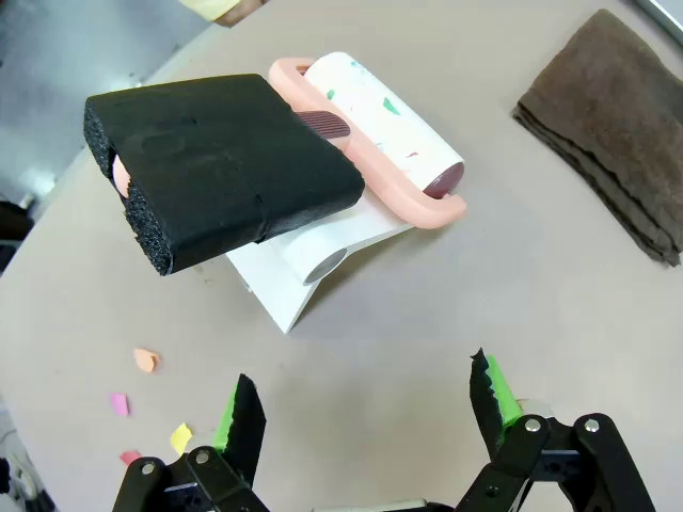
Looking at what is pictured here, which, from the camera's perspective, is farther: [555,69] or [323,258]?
[555,69]

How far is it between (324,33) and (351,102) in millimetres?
133

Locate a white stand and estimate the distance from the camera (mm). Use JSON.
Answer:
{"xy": [311, 251], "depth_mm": 154}

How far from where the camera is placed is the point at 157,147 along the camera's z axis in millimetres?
109

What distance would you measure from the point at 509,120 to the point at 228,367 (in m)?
0.261

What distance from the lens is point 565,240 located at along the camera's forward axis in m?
0.227

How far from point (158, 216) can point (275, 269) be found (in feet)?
0.387

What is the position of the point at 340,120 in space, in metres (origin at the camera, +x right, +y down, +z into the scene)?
(-0.004, -0.078, 0.181)

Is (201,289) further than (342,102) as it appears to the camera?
Yes

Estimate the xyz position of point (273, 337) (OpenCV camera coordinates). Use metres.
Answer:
(-0.049, 0.041, 0.248)

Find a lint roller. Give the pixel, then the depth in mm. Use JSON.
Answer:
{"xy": [374, 118], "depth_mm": 186}

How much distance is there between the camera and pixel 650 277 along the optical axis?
0.701 ft

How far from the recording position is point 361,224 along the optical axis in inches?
6.66

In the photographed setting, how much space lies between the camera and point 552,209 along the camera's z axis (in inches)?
9.05

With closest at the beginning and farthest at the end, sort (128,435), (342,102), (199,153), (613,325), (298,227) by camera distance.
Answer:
(199,153)
(298,227)
(342,102)
(613,325)
(128,435)

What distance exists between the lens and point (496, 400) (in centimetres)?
10.6

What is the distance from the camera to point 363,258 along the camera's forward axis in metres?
0.245

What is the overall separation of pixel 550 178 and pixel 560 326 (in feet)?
0.327

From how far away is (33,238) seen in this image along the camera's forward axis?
0.294m
